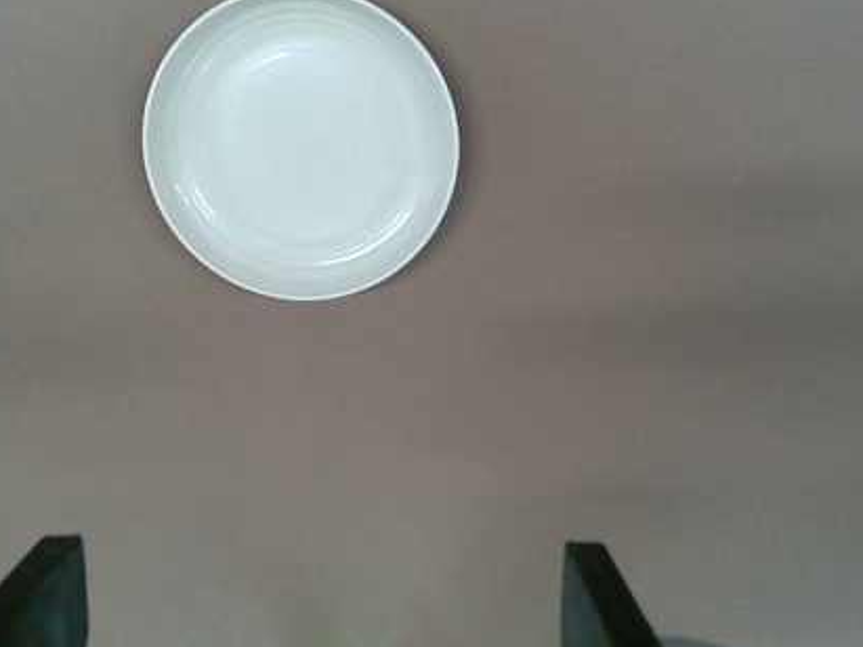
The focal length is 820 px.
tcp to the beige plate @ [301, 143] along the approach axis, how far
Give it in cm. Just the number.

37.7

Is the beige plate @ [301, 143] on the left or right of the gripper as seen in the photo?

left

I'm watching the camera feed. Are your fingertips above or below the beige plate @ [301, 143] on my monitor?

below

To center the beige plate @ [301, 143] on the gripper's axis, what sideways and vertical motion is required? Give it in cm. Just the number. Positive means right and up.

[-4.0, 9.4]

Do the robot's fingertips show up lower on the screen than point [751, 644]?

no

